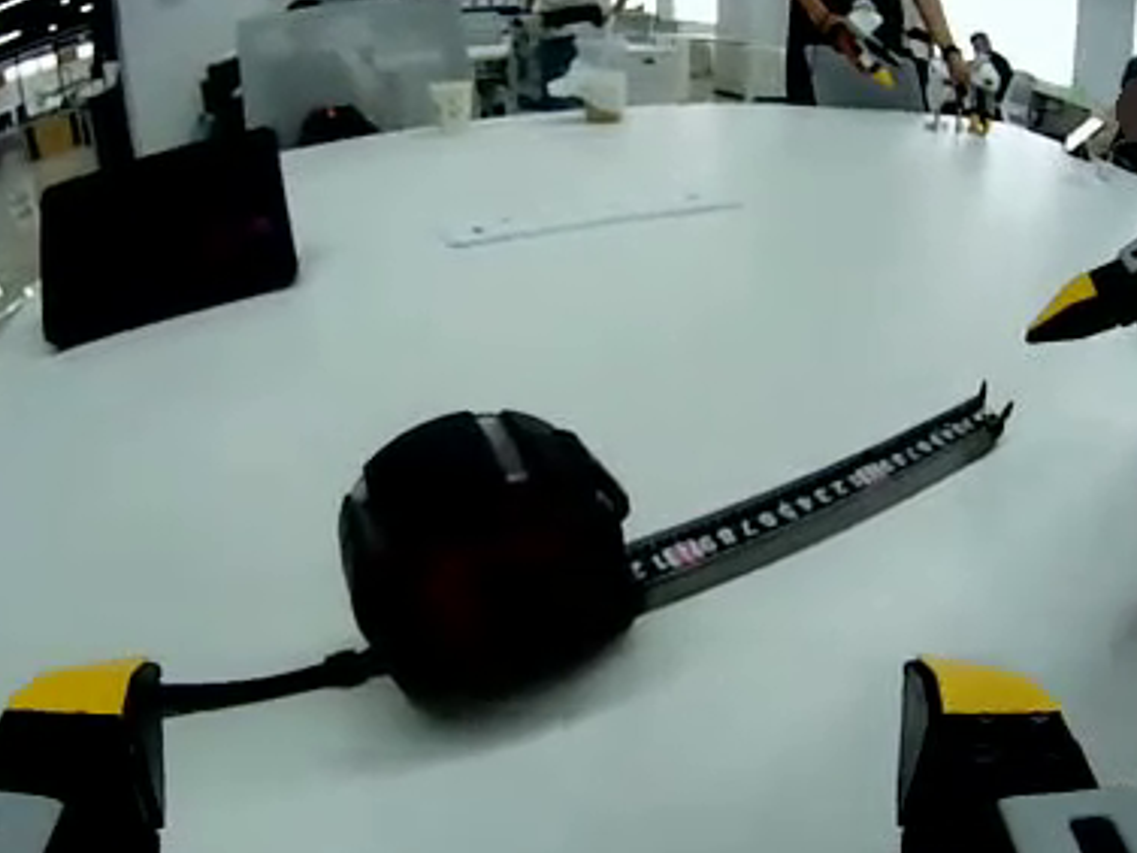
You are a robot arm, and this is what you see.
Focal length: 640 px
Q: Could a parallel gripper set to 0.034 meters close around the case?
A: No
